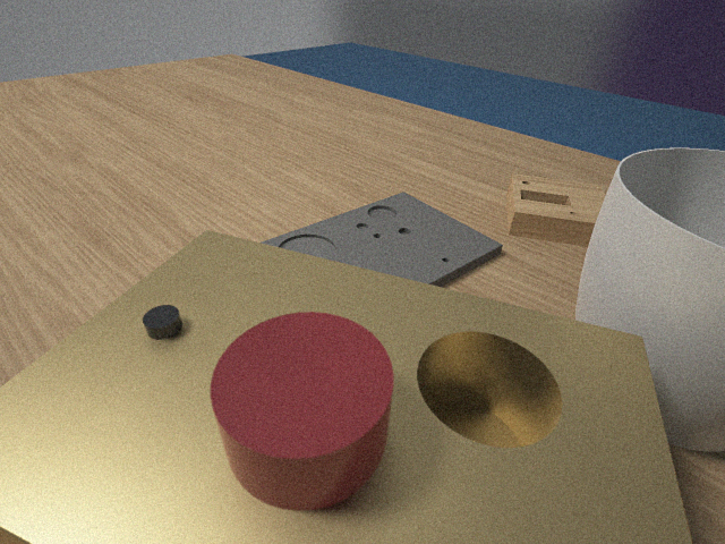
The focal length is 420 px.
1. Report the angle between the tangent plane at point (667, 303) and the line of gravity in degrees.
2
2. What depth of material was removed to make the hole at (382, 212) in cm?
0.4
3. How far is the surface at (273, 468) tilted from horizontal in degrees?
90
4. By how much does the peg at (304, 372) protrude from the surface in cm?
2.7
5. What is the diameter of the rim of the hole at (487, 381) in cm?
5.2
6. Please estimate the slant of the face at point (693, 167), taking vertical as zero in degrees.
1
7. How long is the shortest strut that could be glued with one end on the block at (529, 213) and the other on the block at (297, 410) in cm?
19.5
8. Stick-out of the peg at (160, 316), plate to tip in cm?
0.6
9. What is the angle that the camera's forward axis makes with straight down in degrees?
53
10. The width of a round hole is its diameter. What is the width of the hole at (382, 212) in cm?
2.8
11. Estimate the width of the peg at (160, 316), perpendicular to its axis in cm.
1.4
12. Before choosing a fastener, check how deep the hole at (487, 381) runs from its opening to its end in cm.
4.7
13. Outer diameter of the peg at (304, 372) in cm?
5.2
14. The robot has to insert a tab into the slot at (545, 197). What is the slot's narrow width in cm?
2.1
